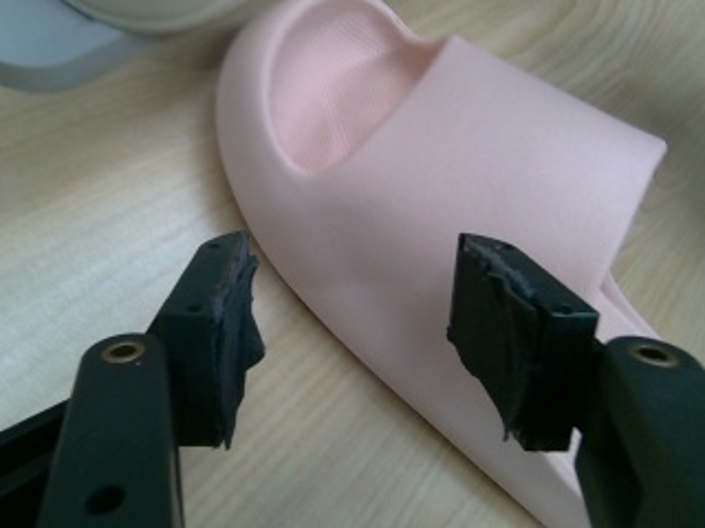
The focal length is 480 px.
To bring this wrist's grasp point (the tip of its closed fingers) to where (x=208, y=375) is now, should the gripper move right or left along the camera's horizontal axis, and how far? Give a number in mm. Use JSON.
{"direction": "left", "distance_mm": 21}

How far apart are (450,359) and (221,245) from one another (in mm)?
79

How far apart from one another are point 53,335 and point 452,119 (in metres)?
0.131

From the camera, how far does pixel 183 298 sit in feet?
0.247

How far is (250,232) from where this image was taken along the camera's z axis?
0.550 feet

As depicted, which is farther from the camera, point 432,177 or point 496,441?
point 496,441

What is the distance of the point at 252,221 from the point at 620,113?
0.854 ft

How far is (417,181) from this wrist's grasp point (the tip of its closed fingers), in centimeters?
4.0

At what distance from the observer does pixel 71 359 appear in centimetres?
12.8

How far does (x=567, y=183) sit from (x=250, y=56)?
4.00 inches

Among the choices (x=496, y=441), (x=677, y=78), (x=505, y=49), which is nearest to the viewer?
(x=496, y=441)

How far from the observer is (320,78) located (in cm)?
17.9

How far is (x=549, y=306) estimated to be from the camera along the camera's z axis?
0.075m

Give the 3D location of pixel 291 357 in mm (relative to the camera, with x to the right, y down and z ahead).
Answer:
(-21, 31, 159)

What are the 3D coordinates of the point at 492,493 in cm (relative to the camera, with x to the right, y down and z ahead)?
(5.0, 8.3, 17.6)

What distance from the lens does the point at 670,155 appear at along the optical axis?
317mm

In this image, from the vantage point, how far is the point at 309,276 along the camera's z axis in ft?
0.499

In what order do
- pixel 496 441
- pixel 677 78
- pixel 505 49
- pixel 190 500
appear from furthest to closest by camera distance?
pixel 677 78
pixel 505 49
pixel 496 441
pixel 190 500

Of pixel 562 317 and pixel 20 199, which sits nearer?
pixel 562 317

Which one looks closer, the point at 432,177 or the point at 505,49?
the point at 432,177

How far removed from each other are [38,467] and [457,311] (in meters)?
0.079

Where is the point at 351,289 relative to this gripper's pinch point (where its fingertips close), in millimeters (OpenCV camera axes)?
(0, 6, 35)

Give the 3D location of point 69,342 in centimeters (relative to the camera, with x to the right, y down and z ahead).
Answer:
(-8.1, 2.2, 13.0)

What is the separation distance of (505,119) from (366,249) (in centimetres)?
5.5

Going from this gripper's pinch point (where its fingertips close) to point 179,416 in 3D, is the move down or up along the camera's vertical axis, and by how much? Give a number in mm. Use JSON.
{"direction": "down", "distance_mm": 22}

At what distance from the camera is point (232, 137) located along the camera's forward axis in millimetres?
152

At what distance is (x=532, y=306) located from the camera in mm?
78
